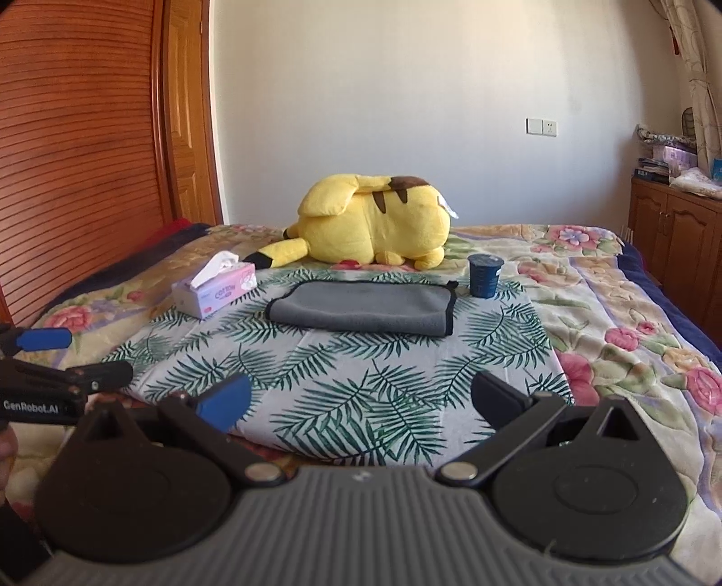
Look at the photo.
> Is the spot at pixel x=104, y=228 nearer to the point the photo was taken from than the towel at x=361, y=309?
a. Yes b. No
b.
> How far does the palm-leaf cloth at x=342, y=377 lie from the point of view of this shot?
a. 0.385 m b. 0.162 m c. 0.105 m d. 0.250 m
a.
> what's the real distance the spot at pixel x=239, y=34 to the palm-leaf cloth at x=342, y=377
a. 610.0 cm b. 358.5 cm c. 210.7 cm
c.
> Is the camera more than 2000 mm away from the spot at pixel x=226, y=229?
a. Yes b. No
b.
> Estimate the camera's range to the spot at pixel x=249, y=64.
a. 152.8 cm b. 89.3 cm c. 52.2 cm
a.
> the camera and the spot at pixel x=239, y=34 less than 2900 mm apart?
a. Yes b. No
a.
